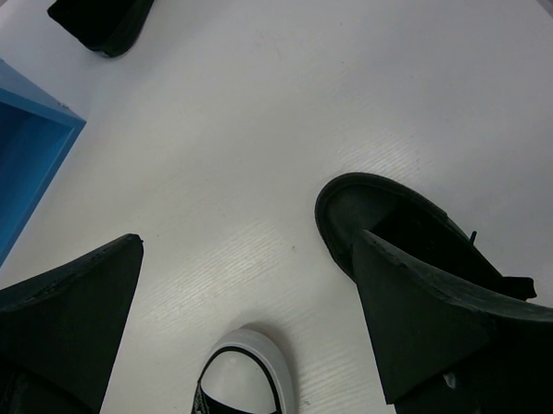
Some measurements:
1. how much do we shift the wrist sideways to center the fingers on the all-black shoe located at [377, 210]
right 3.8 inches
2. What is the projected distance from the fingertips to the all-black shoe located at [377, 210] along the approach direction?
approx. 3.5 inches
